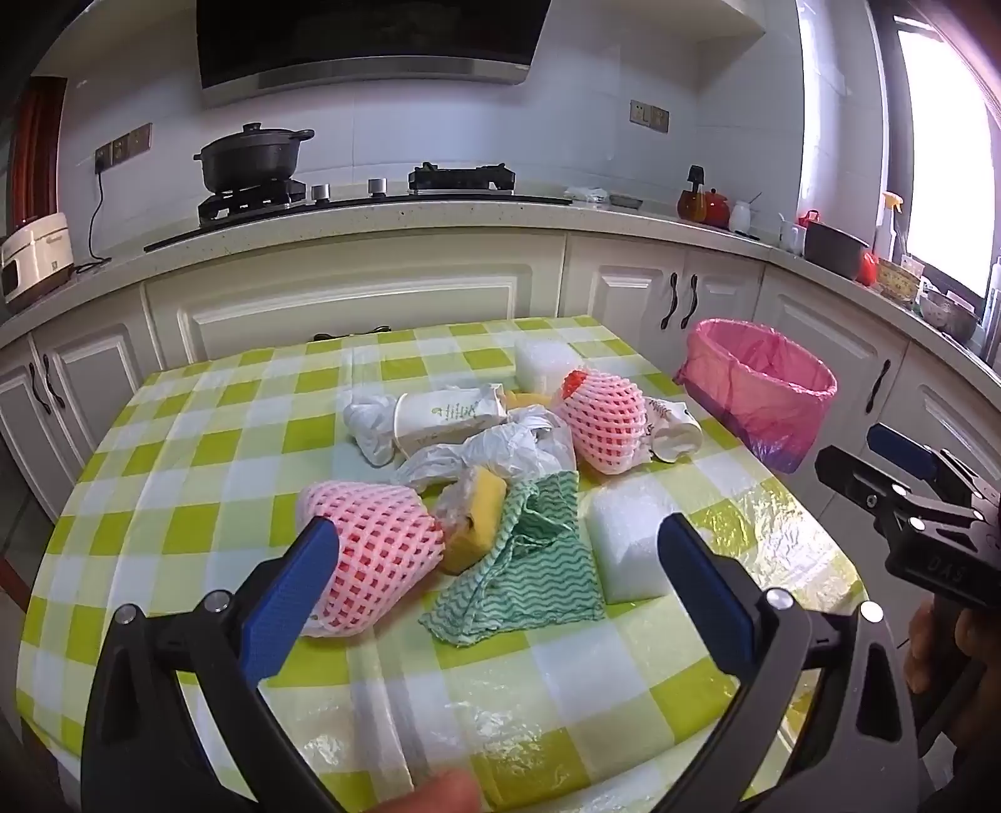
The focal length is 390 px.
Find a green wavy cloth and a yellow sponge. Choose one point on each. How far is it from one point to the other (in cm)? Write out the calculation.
Green wavy cloth: at (537, 577), depth ~ 24.6 cm
Yellow sponge: at (470, 543), depth ~ 21.8 cm
Offset across the image ~ 5.6 cm
Depth offset = 24.6 - 21.8 = 2.8 cm
Distance = sqrt(offset across the image**2 + depth offset**2) = sqrt(5.6**2 + 2.8**2) = 6.3 cm
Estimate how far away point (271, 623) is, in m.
0.066
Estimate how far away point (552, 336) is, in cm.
59.2
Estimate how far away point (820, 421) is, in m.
0.362
